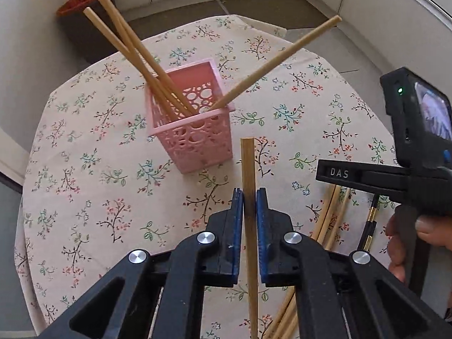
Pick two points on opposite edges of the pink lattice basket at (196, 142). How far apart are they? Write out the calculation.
Actual size ≈ 7.7 cm
Edge pixels: (148, 132), (233, 103)
Size in the image = √((233 - 148)² + (132 - 103)²) = 90 px
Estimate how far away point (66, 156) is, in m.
0.26
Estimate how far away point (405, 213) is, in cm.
10.8
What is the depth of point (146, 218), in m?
0.23
